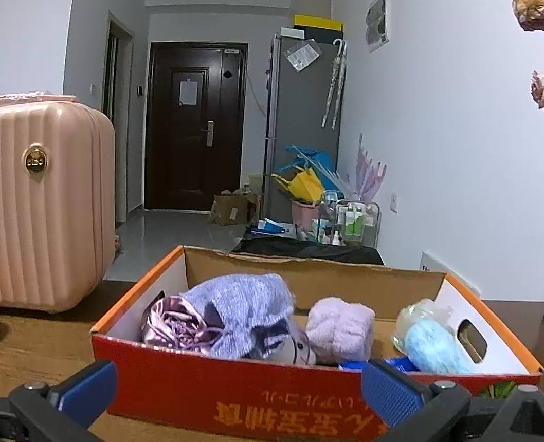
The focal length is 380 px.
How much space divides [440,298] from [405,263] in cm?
126.6

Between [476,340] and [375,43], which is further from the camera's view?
[375,43]

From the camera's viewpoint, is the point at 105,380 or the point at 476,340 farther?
the point at 476,340

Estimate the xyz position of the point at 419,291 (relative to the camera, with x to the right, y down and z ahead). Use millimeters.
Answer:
(181, 82, 441)

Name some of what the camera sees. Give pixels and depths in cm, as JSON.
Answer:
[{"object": "ribbed pink hard-shell case", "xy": [1, 207], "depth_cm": 33.2}, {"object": "lilac knitted pouch", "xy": [243, 312], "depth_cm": 26.2}, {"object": "red-and-orange cardboard box", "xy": [238, 410], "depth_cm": 23.1}, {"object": "brown wooden table", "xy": [1, 361], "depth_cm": 27.8}]

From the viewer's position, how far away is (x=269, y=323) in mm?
240

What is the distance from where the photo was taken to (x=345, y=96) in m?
2.80

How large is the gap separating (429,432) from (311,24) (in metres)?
3.29

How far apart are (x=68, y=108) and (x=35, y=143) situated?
0.158 feet

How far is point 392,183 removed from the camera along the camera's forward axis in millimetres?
1852

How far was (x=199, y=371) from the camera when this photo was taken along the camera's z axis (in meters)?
0.22

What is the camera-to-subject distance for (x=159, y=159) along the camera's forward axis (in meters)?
4.60

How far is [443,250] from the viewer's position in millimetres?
1308

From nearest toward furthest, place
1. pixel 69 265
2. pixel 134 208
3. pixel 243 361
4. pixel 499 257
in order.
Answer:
pixel 243 361 < pixel 69 265 < pixel 499 257 < pixel 134 208

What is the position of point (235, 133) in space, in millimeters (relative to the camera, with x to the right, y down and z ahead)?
(-429, -1069, 4615)

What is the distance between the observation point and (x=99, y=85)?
294.1cm

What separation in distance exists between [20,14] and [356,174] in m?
2.66

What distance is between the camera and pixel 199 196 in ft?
15.61
